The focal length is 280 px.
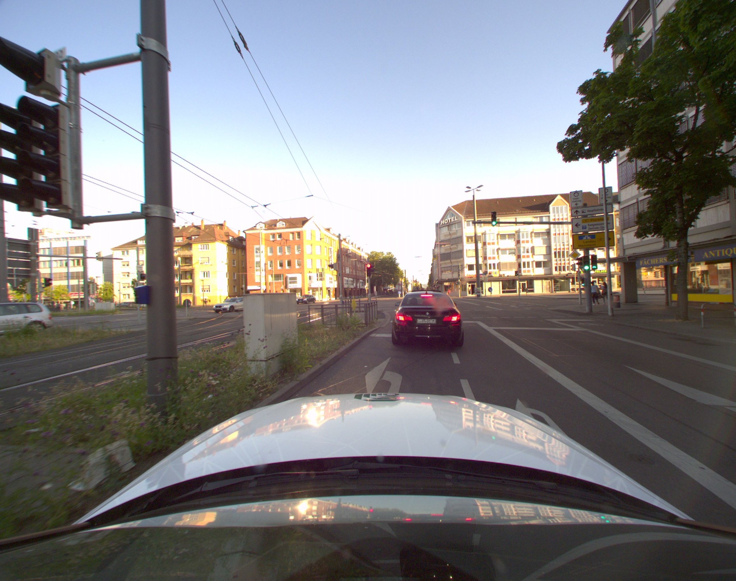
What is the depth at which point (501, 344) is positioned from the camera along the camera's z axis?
7409mm

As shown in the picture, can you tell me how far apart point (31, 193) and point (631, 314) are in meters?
19.3

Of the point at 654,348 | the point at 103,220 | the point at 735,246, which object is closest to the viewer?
the point at 103,220

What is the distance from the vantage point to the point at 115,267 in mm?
70214

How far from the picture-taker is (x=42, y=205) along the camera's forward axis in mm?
3037

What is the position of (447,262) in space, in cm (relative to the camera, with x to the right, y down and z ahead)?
(1647, -584, 6110)

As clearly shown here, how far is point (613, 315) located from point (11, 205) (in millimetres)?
18762

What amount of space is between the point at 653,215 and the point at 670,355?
9.91 metres

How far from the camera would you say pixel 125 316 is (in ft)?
94.6

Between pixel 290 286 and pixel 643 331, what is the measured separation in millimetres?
60573

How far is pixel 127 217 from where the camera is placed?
3196 mm

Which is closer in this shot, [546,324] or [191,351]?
[191,351]

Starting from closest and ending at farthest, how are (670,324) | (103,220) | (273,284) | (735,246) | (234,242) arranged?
(103,220)
(670,324)
(735,246)
(273,284)
(234,242)

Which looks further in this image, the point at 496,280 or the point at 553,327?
the point at 496,280

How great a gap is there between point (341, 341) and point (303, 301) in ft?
121

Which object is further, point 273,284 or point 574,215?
point 273,284

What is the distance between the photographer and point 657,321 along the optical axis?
10.8 metres

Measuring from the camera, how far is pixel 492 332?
943cm

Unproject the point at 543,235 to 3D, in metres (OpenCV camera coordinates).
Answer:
(34.86, -10.81, 56.31)

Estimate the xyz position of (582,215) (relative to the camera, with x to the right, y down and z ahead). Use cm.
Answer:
(1177, -408, 1549)

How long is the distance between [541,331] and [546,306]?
1410cm

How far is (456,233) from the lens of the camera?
59153 mm

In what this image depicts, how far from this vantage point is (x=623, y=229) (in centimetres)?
1933
